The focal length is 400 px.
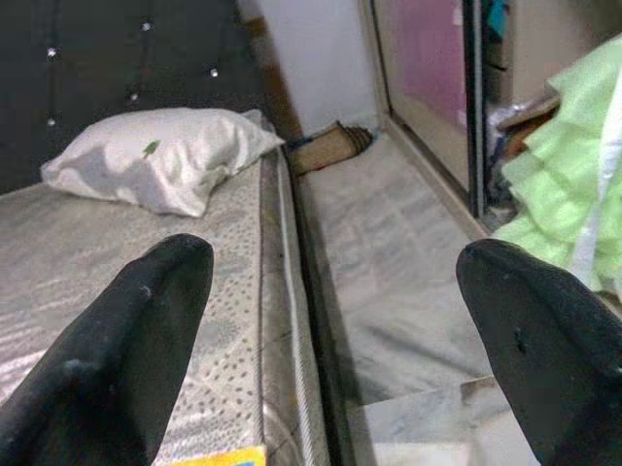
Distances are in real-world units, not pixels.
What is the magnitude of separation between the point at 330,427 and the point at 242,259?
30.3cm

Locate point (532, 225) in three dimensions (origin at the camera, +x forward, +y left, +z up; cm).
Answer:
(70.7, -39.2, 1.3)

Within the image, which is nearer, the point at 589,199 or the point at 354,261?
the point at 589,199

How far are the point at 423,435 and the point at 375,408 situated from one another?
10.7cm

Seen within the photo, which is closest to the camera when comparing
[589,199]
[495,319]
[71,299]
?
[495,319]

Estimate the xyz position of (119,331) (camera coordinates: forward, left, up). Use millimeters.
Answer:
(61, 30, -15)

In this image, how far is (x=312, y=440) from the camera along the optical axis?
1.575 feet

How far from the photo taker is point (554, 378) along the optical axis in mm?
66

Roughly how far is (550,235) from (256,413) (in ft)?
1.849

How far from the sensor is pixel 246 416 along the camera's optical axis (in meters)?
0.432

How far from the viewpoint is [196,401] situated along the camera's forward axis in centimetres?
46.4

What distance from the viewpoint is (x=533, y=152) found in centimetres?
70.1

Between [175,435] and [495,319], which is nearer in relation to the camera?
[495,319]

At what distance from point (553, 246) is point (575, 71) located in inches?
11.09

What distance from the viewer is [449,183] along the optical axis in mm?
1246

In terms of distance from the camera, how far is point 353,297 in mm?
1076

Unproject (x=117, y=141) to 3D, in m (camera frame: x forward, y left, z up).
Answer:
(0.978, 0.485, 0.227)

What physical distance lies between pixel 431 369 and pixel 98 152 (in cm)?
96.5

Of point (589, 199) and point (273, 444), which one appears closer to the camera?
point (273, 444)

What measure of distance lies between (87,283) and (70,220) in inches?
14.73

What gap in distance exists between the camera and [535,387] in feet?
0.234

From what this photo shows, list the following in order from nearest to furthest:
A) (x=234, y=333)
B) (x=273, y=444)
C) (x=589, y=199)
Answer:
1. (x=273, y=444)
2. (x=234, y=333)
3. (x=589, y=199)

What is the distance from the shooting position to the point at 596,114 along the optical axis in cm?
57.8
